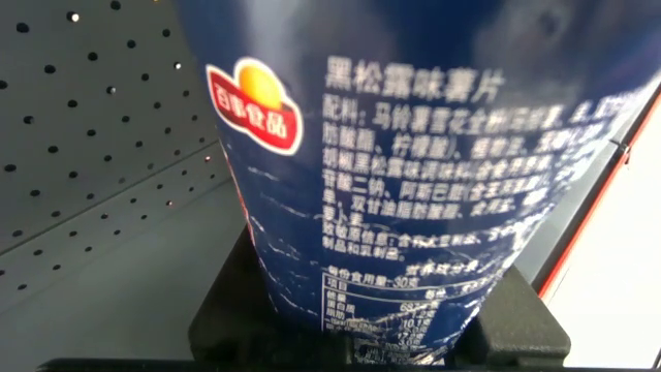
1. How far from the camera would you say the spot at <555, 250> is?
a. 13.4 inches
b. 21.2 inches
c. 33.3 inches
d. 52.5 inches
a
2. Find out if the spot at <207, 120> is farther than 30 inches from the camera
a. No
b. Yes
a
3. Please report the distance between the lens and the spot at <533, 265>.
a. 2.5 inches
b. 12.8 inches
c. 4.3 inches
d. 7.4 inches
b
